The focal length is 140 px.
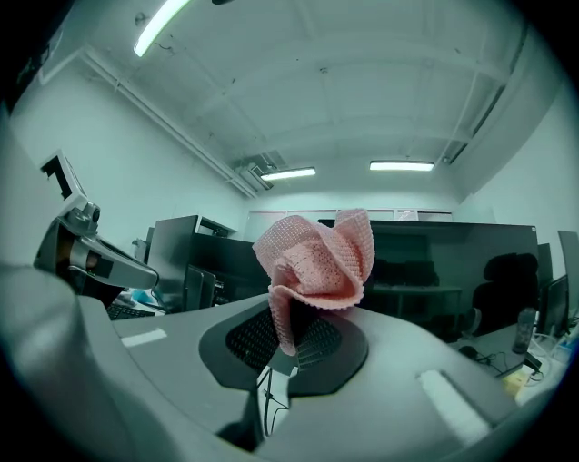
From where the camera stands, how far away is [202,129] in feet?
7.04

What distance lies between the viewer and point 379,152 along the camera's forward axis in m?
2.41

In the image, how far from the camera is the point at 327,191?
2944 millimetres

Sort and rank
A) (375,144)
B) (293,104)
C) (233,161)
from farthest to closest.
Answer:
1. (233,161)
2. (375,144)
3. (293,104)

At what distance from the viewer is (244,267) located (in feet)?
2.60

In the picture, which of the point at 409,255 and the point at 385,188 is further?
the point at 385,188

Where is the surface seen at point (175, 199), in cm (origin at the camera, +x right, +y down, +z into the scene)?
(-207.3, -56.5, 205.3)

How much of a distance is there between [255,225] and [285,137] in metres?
2.16

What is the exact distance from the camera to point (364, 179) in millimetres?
2680

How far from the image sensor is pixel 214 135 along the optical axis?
2396 mm

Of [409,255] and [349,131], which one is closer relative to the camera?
[409,255]

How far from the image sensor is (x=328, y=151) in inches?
107.72

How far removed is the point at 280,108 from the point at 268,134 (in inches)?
26.42

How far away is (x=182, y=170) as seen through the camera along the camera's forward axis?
207.9 centimetres

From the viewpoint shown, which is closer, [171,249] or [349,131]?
[171,249]

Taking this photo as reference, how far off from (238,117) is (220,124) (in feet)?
1.63

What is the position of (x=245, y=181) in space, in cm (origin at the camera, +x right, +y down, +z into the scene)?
(-109.5, -122.6, 323.6)

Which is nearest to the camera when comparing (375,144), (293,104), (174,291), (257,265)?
(174,291)

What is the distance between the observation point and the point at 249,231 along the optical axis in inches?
136.96

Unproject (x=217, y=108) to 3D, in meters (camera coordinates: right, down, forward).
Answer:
(-1.289, -2.174, 1.767)

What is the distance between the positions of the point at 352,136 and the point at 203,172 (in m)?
3.03

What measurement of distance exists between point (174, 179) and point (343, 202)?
10.948 feet

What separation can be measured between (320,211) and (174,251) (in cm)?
277.0
